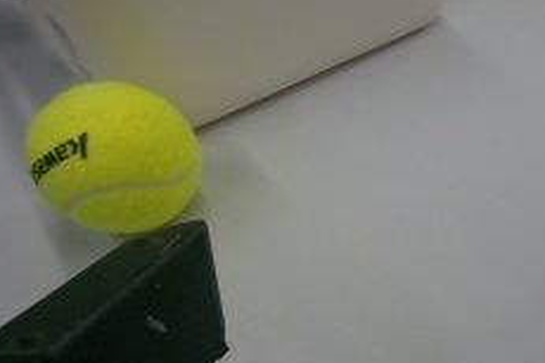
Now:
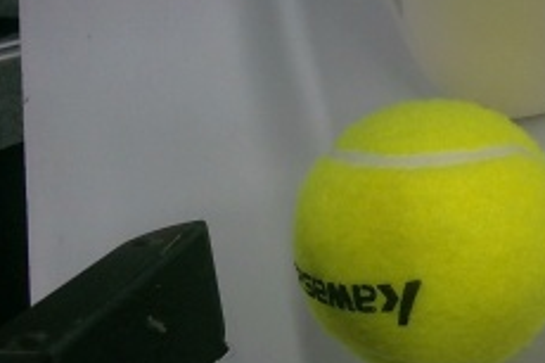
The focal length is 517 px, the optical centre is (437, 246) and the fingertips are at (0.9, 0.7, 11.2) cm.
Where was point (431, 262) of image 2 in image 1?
[91, 123]
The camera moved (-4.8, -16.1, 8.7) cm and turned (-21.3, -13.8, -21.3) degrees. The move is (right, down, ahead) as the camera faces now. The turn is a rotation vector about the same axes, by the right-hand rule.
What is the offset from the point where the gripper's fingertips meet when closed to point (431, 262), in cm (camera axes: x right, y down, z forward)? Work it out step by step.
In image 1: (91, 123)
Lens distortion: small
Without the rotation = (91, 123) rotated by (21.3, 13.8, 21.3) degrees = (303, -192)
Shift in y = -192 − 262 = -454 px
Pixels from centre = -192 − 246 = -438 px
Depth = (focal length × move down − pixels from centre × move ahead) ÷ shift = (517 × (-16.1) − (-438) × 8.7) ÷ (-454) = (-8323.7 − (-3810.6)) ÷ (-454) = -4513.1 ÷ (-454) = 9.9 cm
Right of the camera = (x − centre x) × depth ÷ focal length = (431 − 437) × 9.9 ÷ 517 = -0.1 cm
Down from the camera = (y − centre y) × depth ÷ focal length = (262 − 246) × 9.9 ÷ 517 = 0.3 cm
From the fingertips = (right, down, depth) − fingertips = (-0.1, 0.3, 9.9) − (0.9, 0.7, 11.2) = (-1.0, -0.4, -1.3) cm
Would closing now pinch that exact spot? yes
